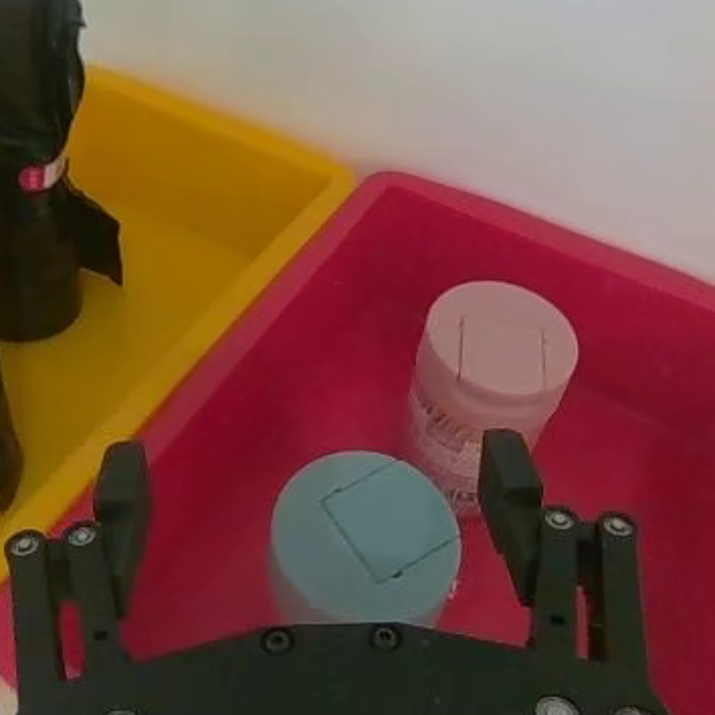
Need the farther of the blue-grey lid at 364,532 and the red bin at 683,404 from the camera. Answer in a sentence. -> Comparing the blue-grey lid at 364,532 with the red bin at 683,404, the object at greater depth is the red bin.
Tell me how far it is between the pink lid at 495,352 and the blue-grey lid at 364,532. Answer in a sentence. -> A straight line from the pink lid at 495,352 to the blue-grey lid at 364,532 would be 8.0 cm long.
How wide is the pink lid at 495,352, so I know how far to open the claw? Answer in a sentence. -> In reality, the pink lid at 495,352 is 4.9 cm wide.
